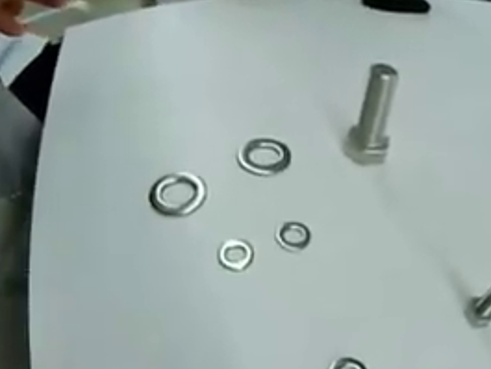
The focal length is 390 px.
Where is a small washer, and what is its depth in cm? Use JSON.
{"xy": [264, 167], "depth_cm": 25.0}
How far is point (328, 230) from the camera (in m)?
0.218
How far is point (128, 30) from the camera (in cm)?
40.7
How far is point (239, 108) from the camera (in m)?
0.292
